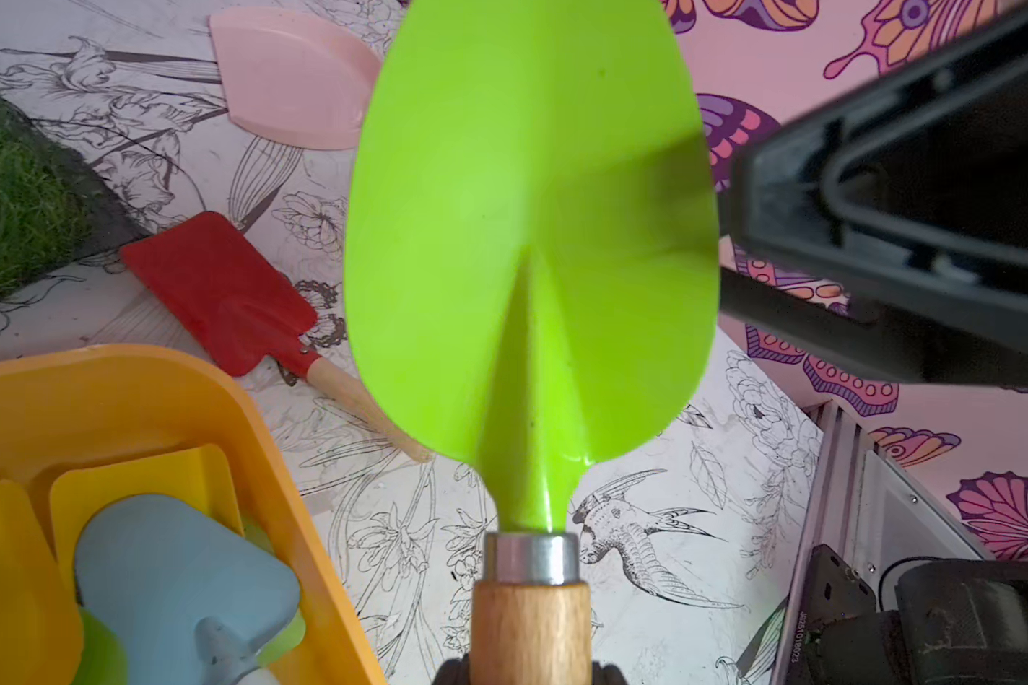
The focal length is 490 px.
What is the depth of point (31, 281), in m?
0.25
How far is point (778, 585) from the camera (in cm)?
40.3
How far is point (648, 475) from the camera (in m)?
0.39
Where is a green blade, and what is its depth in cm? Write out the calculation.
Location: (534, 237)
Endpoints: (345, 260), (716, 260)
Apparent size = 716 − 345 = 371 px
Real size ≈ 6.4 cm
Distance = focal length × real size / apparent size = 490 × 6.4 / 371 = 8.5 cm
